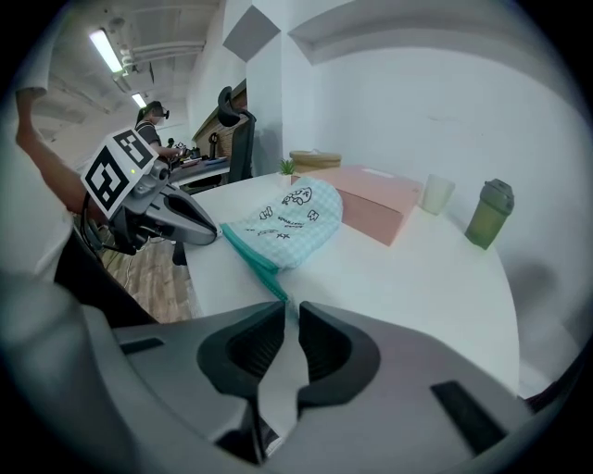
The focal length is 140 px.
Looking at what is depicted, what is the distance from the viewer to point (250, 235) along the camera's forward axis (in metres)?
0.195

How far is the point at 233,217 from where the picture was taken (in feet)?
0.898

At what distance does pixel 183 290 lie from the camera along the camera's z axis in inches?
31.10

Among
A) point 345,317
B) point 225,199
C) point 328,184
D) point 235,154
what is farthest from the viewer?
point 235,154

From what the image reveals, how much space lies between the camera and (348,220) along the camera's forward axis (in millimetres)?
241

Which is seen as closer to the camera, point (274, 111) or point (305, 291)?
point (305, 291)

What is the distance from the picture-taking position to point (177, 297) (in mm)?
738

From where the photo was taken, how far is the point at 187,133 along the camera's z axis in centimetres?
275.6

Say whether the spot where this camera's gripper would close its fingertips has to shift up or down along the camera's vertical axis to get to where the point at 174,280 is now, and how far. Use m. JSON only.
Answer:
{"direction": "down", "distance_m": 0.305}

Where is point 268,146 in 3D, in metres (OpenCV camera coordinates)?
(-0.155, -0.502, 0.724)

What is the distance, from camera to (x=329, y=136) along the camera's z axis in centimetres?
61.7

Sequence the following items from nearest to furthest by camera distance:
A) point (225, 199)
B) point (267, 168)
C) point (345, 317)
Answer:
point (345, 317) < point (225, 199) < point (267, 168)

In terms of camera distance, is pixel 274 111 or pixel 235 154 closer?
pixel 274 111

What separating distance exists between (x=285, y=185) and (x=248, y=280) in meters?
0.294

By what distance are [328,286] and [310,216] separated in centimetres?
11.3

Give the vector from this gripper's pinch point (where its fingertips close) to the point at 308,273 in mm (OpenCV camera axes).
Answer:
(22, -5, 57)

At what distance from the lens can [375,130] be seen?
450mm

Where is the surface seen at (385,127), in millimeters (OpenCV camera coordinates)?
(355, -419, 413)

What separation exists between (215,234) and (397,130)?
2.202 feet

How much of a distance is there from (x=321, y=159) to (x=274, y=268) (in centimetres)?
45.2

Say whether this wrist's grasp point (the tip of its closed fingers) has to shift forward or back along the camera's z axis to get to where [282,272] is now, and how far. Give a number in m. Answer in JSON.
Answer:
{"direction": "forward", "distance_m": 0.058}

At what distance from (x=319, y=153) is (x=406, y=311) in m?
0.559

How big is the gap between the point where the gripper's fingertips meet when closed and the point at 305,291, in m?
0.043

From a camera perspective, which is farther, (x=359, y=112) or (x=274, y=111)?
(x=274, y=111)

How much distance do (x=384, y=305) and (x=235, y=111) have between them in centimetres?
89.4

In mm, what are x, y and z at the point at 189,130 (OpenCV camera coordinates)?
(-2858, -2815, 2728)

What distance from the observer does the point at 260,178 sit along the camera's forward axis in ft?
1.706
